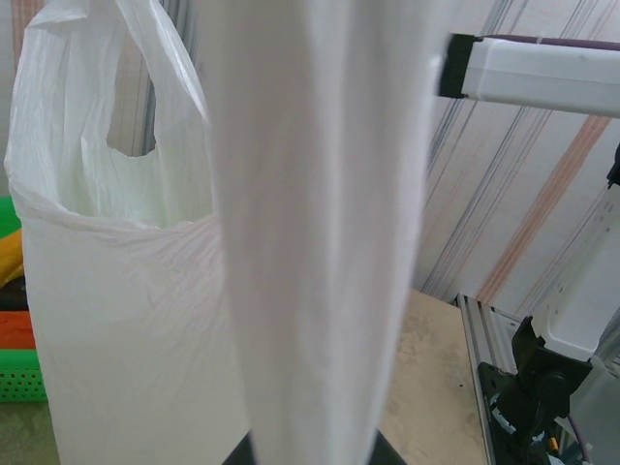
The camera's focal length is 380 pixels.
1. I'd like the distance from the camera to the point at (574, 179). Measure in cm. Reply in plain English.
The picture puts the point at (574, 179) at a depth of 68 centimeters.
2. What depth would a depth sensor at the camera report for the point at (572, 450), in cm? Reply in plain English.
The range from the camera to the point at (572, 450) is 51 centimeters.
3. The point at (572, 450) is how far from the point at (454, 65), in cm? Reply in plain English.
The straight-line distance between the point at (454, 65) and the point at (572, 450) is 53 centimeters.
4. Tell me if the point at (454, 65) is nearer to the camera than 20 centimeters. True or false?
false
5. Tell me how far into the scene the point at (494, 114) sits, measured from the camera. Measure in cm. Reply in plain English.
The point at (494, 114) is at a depth of 67 centimeters.
